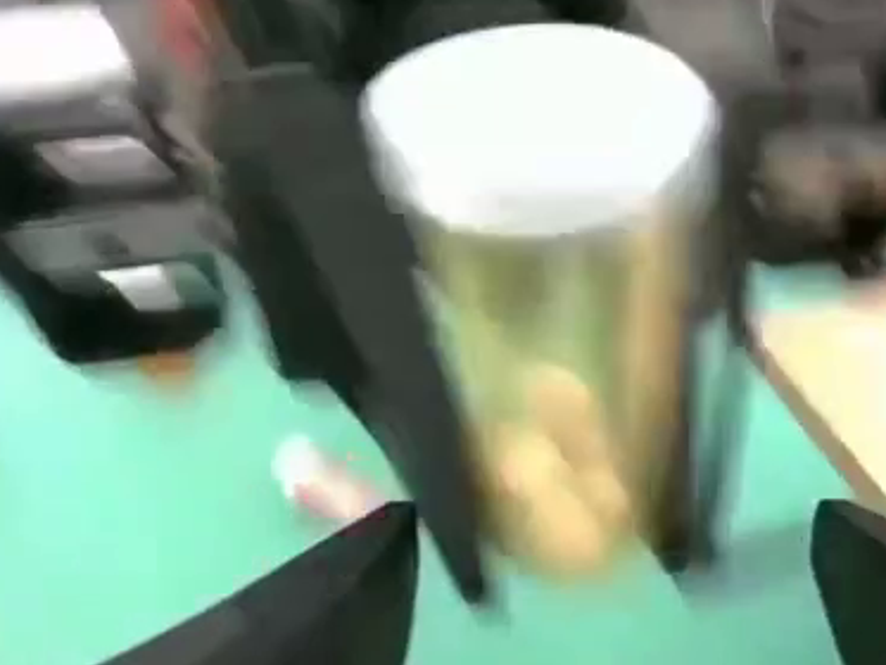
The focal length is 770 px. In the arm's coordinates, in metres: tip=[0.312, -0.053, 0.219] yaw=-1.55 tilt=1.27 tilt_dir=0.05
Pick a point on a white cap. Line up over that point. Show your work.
White cap: at (540, 122)
Going straight down, the gripper lands at: (614, 528)
Gap right in the image ≈ -0.006 m
Gap up in the image ≈ -0.014 m, after correcting for the viewing angle (in raw pixels, the point is above the landing spot)
Image right, in the arm's axes = (cos(yaw), sin(yaw)) = (cos(-1.55), sin(-1.55)) = (0.021, -1.000)
Image up, in the arm's axes = (-sin(yaw), cos(yaw)) = (1.000, 0.021)
Move = gap right * image right + gap up * image up = -0.006 * (0.021, -1.000) + (-0.014) * (1.000, 0.021) = (-0.014, 0.006) m
New position = tip + move = (0.312, -0.053) + (-0.014, 0.006) = (0.298, -0.047) m
Distance to move = sqrt((-0.014)^2 + 0.006^2) = 0.015 m
Already lined up (within 0.02 m)? 0.015 < 0.02, so yes
